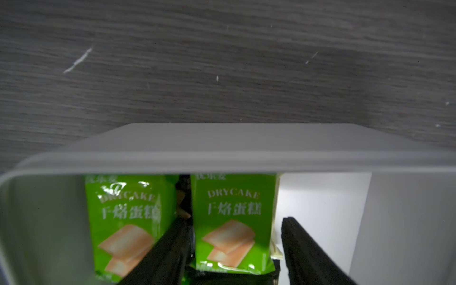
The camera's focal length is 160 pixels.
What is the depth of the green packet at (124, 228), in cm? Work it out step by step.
Real size ≈ 3.8 cm
Opposite edges: (90, 228), (167, 228)
Size in pixels = 167 − 90 = 77 px
Distance from the camera = focal length × real size / size in pixels = 160 × 3.8 / 77 = 7.9 cm
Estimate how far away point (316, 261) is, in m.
0.06
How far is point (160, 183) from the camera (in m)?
0.08
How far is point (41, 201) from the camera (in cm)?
6.7
